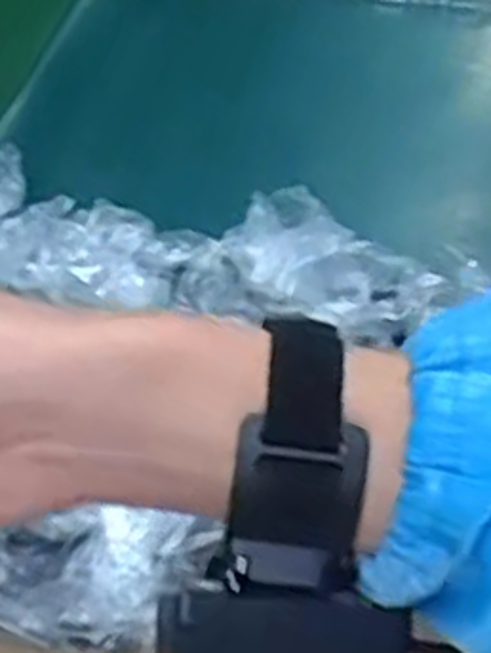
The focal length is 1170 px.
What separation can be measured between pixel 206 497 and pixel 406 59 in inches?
15.41

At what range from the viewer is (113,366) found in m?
0.313

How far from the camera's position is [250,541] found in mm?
336

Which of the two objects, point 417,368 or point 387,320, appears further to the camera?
point 387,320

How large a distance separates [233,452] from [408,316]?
17.0 centimetres

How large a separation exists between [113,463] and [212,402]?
0.104 ft

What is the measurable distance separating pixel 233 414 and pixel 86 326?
4.6 cm

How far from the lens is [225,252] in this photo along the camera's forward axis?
0.495 m

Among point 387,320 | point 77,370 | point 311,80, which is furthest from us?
point 311,80

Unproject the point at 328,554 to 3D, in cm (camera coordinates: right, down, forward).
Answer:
(2.4, 6.5, 33.6)

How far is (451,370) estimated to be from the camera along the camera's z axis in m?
0.320

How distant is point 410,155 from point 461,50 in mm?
100

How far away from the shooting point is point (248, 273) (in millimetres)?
489

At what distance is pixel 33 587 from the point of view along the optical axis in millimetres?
412

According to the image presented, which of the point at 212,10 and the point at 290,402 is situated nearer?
the point at 290,402

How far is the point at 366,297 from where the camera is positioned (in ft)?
1.668

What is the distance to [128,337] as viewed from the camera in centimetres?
31.6

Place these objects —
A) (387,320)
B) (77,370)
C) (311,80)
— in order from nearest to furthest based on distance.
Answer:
1. (77,370)
2. (387,320)
3. (311,80)

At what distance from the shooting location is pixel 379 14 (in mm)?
679

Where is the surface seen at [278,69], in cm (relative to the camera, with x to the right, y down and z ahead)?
(1.8, -14.2, 63.7)

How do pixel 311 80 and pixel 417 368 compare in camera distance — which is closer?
pixel 417 368

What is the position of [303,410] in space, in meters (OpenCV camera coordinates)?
(0.016, 0.023, 0.322)
